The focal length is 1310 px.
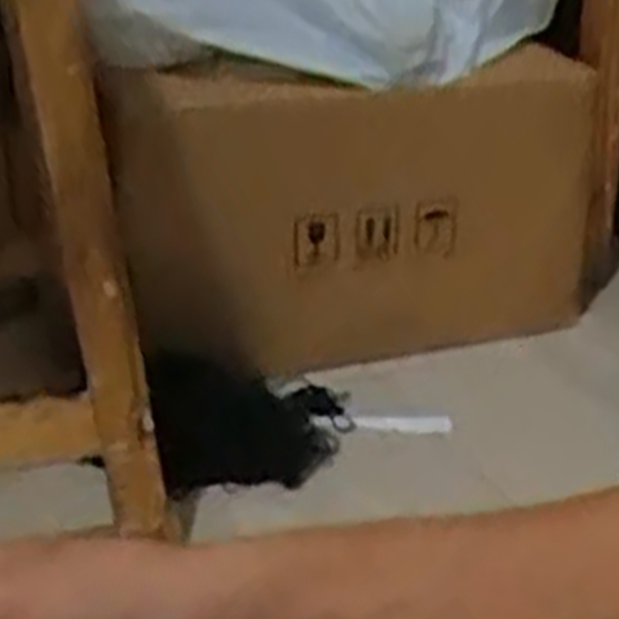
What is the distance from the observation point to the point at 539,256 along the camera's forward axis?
118.5 cm

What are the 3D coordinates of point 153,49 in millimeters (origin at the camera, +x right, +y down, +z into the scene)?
(-120, -200, 1042)

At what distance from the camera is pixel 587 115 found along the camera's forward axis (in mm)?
1180

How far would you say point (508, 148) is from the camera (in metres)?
1.166

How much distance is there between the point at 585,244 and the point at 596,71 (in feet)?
0.521

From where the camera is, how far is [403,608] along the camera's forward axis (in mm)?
409

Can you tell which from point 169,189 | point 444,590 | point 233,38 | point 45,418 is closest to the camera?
point 444,590

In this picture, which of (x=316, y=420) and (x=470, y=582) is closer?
(x=470, y=582)

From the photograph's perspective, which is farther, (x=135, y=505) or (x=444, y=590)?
(x=135, y=505)

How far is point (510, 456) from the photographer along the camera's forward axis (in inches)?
51.15

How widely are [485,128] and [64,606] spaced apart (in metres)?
0.840

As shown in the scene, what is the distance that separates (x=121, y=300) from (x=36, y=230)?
1.039ft

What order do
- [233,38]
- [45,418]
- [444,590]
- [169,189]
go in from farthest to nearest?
1. [233,38]
2. [169,189]
3. [45,418]
4. [444,590]

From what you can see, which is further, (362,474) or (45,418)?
(362,474)

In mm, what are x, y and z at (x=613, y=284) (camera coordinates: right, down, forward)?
(315, -27, 1337)

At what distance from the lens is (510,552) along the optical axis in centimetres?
41.6

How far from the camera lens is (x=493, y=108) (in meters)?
1.162

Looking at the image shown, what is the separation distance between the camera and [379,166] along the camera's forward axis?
1.094 metres

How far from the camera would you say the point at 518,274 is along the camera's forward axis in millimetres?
1175

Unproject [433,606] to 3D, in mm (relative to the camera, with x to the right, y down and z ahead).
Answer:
(39, 95, 411)

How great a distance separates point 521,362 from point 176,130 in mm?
471

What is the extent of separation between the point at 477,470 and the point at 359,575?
2.883 feet

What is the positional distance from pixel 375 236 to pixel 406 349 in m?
0.144
